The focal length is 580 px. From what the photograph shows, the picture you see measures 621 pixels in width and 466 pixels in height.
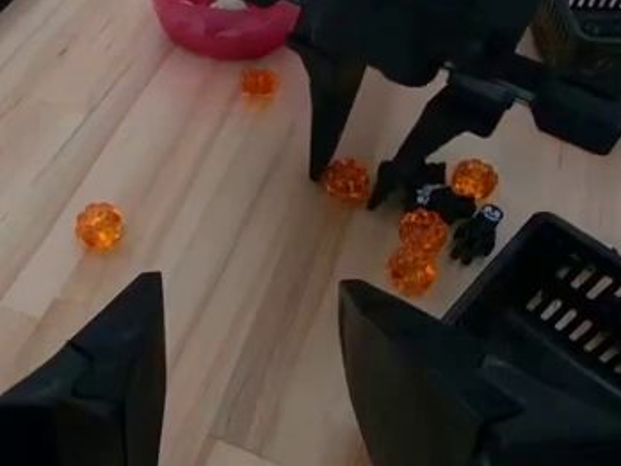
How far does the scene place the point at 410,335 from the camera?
0.284 feet

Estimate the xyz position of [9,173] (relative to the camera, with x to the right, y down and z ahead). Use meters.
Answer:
(-0.165, -0.033, 0.296)

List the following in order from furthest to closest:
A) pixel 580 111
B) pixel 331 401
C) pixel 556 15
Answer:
pixel 556 15 → pixel 331 401 → pixel 580 111

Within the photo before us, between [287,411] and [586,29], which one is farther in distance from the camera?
[586,29]

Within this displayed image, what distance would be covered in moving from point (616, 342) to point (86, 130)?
0.283 metres

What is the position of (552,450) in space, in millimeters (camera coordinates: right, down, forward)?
(22, 20, 58)

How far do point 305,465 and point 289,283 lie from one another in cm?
8.2

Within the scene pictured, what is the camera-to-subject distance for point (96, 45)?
14.15 inches

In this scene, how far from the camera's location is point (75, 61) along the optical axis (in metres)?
0.350

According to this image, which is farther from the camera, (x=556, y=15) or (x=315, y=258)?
(x=556, y=15)

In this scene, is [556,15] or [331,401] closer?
[331,401]

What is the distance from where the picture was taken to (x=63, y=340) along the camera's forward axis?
0.250 m

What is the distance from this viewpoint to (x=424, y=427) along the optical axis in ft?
0.260

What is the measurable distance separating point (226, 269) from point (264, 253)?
0.068 feet

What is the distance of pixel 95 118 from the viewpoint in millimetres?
325

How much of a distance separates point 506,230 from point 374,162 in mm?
76

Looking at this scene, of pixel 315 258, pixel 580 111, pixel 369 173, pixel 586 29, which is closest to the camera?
pixel 580 111

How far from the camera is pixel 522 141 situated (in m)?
0.346

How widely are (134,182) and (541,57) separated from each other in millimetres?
267

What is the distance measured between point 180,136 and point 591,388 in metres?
0.236

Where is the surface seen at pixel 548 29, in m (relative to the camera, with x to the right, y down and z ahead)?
(0.144, -0.125, 0.369)

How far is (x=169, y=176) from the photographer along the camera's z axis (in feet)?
1.006

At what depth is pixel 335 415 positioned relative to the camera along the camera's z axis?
248mm
